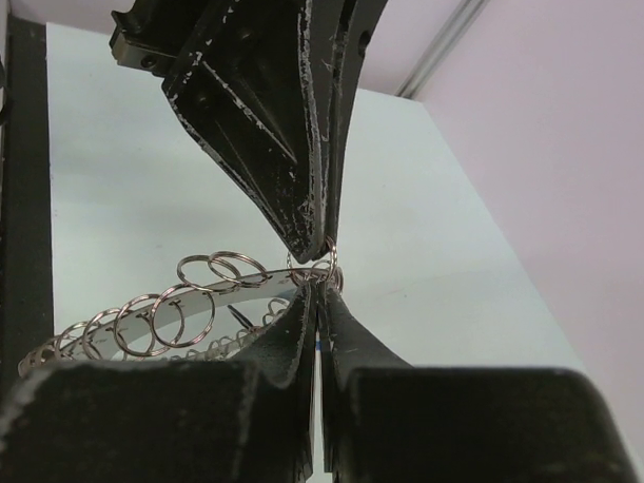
### For this photo, is point (579, 154) or point (492, 137) closer to the camera?
Point (579, 154)

### Find the depth of point (330, 244). I need it in mm.
165 millimeters

### 500 millimeters — is point (587, 26) closer than that to the camera? Answer yes or no.
No

